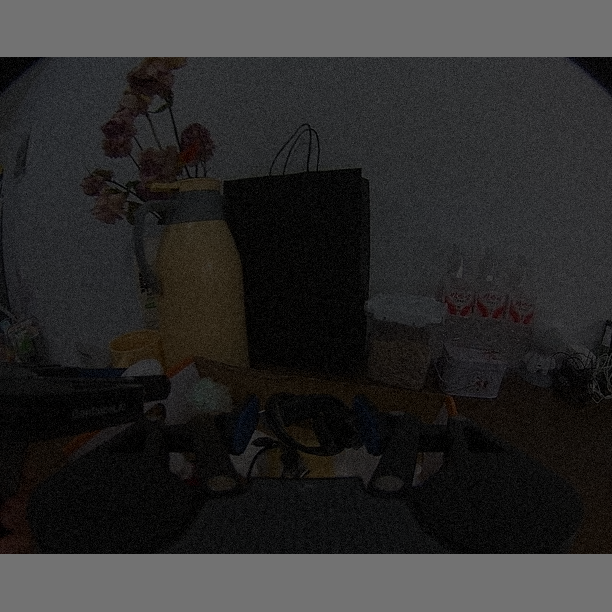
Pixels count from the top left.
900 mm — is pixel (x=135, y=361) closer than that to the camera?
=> Yes
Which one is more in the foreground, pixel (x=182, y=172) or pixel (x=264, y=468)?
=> pixel (x=264, y=468)
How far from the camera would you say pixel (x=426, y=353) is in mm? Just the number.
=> 391
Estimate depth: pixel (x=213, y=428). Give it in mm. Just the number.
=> 83
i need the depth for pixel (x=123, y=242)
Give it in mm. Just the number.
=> 698
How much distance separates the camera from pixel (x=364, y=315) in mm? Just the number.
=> 447
